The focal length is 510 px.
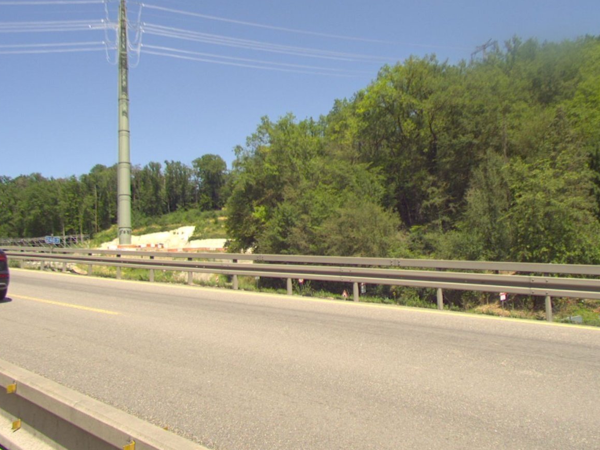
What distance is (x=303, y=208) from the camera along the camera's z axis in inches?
2319

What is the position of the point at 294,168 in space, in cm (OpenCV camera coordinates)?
(-71, -728, 6816)

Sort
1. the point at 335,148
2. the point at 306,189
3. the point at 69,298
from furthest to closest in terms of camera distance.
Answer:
the point at 335,148 → the point at 306,189 → the point at 69,298

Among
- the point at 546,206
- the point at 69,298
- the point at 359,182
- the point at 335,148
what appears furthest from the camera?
the point at 335,148

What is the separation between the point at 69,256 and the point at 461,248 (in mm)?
33151

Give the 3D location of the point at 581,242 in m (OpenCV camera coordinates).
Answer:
(21.81, 1.34, 39.92)

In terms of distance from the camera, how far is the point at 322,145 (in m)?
68.0

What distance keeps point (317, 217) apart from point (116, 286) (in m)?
39.8

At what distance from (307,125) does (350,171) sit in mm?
11867

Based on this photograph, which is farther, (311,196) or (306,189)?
(306,189)

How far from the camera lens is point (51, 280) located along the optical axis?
16708 mm

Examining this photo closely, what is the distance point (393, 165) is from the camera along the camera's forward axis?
7587 centimetres

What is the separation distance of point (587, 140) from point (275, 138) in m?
35.4

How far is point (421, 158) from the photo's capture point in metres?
62.2

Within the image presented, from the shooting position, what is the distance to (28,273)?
1002cm

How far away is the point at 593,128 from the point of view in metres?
47.7

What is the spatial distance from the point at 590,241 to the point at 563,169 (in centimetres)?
760

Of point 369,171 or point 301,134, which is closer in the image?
point 369,171

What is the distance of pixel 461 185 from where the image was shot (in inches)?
2177

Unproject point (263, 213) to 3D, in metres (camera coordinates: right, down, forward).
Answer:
(-5.08, -1.57, 72.53)

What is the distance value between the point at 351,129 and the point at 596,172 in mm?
32563

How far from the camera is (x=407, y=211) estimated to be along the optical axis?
7675 centimetres

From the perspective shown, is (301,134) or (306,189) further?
(301,134)
